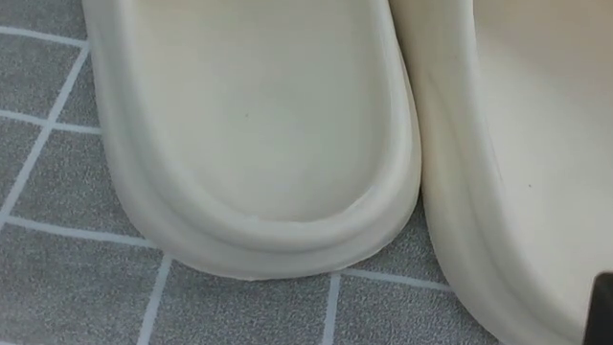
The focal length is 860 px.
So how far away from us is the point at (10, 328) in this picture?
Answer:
226 millimeters
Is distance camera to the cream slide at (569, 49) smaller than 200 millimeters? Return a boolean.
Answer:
false
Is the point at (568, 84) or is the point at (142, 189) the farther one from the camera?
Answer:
the point at (568, 84)
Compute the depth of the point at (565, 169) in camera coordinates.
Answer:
259 millimeters
